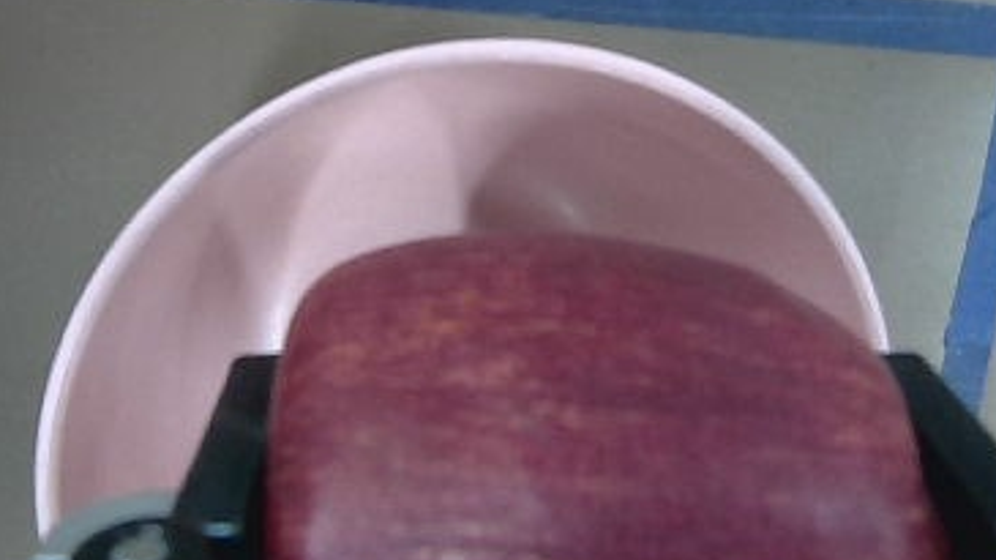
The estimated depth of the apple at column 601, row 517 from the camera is 113 millimetres.
